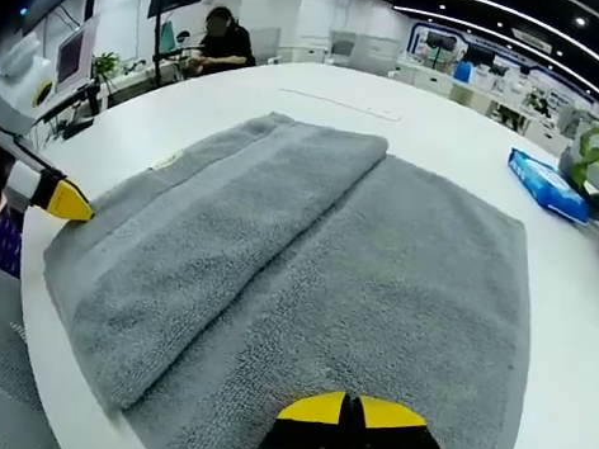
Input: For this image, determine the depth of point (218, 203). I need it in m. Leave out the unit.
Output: 0.190
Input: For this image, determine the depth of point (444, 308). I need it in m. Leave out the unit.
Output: 0.129
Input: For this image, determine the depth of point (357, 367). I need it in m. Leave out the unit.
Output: 0.104
